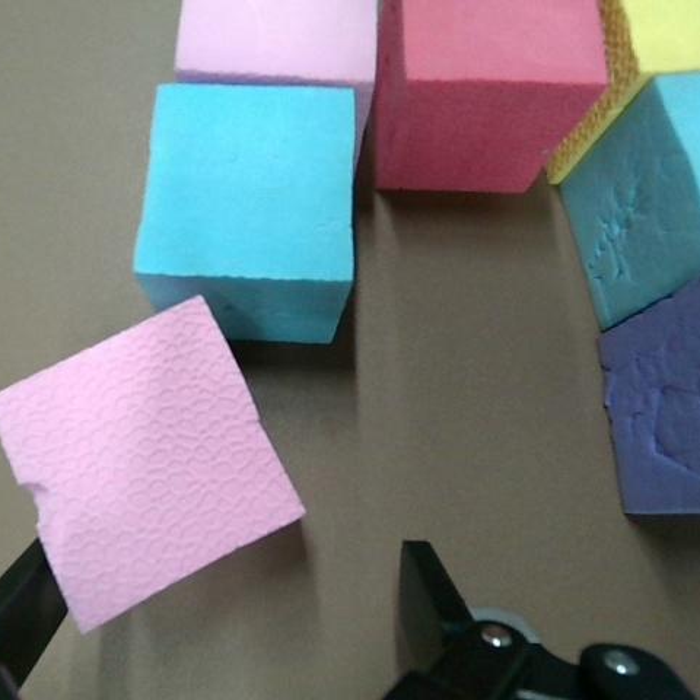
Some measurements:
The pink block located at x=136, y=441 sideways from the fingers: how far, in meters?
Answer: 0.02 meters to the left to line up with the pink block located at x=136, y=441.
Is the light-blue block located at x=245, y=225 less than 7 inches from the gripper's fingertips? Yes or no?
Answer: yes
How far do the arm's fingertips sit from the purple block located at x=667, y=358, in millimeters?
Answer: That's about 142 millimeters.
